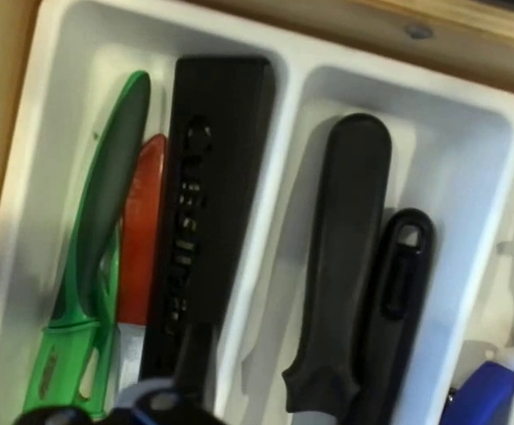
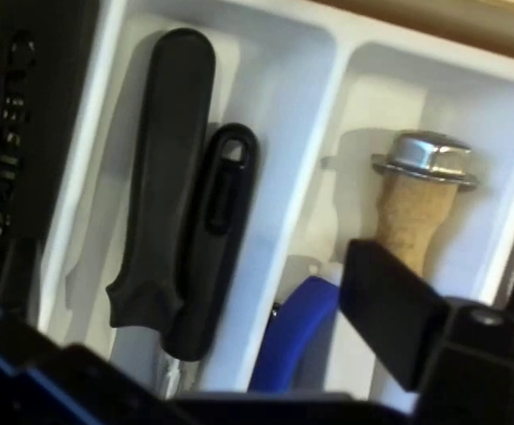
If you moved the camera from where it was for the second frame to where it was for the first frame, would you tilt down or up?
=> Up.
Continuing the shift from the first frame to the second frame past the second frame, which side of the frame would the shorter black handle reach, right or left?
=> Left.
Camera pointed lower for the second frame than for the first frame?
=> Yes.
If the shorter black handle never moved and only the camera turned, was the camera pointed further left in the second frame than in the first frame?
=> No.
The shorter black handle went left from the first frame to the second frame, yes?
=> Yes.
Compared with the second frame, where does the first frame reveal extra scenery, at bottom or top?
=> Top.
